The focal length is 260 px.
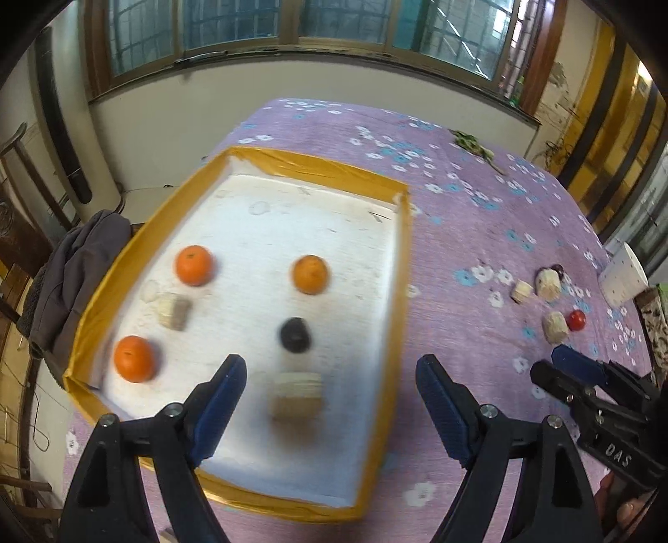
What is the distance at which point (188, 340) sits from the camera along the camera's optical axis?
0.178 metres

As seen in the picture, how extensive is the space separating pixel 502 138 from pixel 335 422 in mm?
1551

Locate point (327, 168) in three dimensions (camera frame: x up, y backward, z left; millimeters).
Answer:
(138, -276, 2)

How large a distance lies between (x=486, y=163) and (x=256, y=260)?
533 mm

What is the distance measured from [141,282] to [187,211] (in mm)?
93

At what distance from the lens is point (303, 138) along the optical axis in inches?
15.14

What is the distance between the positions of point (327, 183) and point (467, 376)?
25.6 centimetres

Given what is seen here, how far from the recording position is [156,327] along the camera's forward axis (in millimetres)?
177

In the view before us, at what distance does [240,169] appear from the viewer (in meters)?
0.293

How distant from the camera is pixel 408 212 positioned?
0.241 metres

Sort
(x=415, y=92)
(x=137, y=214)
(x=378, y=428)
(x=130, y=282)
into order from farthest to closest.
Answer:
(x=137, y=214) → (x=415, y=92) → (x=130, y=282) → (x=378, y=428)

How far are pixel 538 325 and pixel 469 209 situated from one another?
188 millimetres

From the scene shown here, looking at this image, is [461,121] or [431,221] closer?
[431,221]

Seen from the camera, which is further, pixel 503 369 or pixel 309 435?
pixel 503 369

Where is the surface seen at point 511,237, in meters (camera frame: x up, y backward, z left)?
(0.074, -0.302, -0.267)

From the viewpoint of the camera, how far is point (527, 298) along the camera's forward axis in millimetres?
243

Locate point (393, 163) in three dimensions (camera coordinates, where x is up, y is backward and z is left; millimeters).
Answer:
(198, -369, -102)

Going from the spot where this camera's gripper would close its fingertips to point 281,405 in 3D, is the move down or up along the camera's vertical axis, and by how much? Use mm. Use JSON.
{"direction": "down", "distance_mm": 36}

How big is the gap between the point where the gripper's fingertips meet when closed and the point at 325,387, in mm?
59

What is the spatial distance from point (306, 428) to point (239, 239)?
7.17 inches

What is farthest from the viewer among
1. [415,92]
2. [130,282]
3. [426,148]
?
[415,92]

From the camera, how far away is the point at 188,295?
0.653 feet

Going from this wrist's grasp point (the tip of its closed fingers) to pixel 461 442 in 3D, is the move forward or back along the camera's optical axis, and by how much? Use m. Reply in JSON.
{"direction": "back", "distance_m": 0.068}

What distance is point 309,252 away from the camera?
0.243 meters

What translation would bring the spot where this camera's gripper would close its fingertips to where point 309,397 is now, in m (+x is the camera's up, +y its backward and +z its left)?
(-0.031, -0.014, 0.012)

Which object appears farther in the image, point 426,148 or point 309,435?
point 426,148

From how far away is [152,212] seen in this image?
1.317 metres
